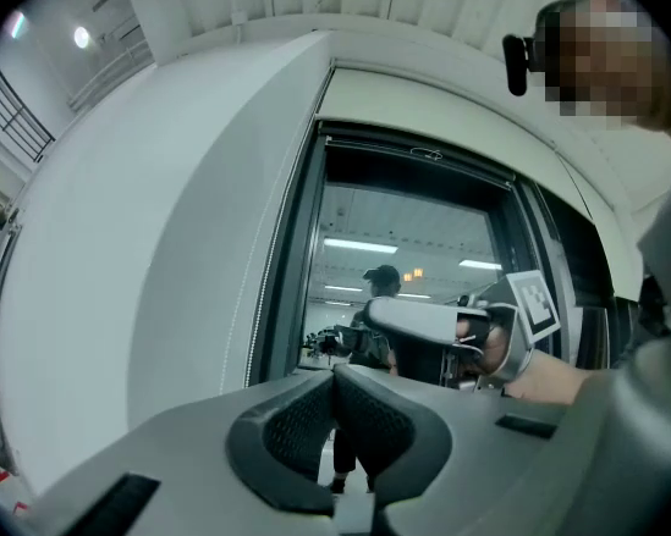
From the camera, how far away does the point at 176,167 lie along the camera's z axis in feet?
0.458

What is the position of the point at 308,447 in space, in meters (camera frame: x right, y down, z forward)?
(-0.013, 0.089, 0.068)

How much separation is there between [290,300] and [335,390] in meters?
0.292

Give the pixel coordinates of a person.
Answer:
[383,282]

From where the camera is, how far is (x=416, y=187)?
0.671 metres

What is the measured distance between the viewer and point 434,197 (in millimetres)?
699

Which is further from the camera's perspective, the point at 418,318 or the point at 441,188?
the point at 441,188

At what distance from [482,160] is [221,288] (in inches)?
36.49

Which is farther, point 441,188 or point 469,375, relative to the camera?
point 441,188

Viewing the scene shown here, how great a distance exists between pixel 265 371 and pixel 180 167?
1.141 feet

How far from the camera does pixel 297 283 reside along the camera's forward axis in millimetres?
384

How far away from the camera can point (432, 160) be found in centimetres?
57.3

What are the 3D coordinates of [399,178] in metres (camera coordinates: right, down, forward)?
(0.241, -0.340, 0.647)

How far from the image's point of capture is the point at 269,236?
1.159ft

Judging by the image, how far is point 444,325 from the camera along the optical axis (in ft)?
0.454

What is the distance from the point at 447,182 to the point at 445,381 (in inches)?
28.60

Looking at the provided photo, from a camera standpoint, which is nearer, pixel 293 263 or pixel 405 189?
pixel 293 263

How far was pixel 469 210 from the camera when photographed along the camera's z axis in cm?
71.3
